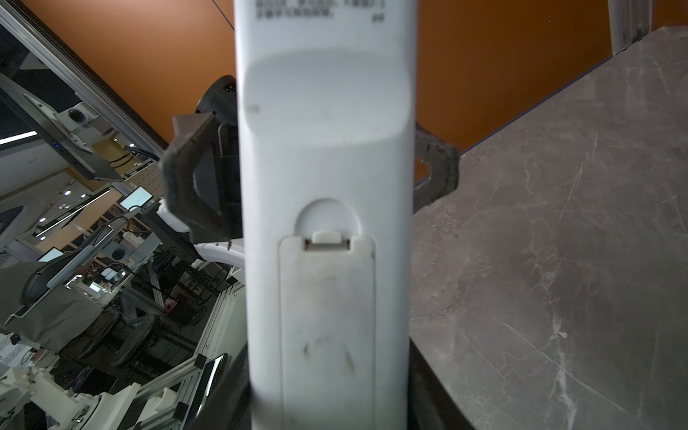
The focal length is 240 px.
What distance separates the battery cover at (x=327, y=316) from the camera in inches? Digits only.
2.6

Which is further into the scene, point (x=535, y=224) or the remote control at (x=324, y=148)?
point (x=535, y=224)

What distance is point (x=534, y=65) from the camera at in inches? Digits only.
22.1

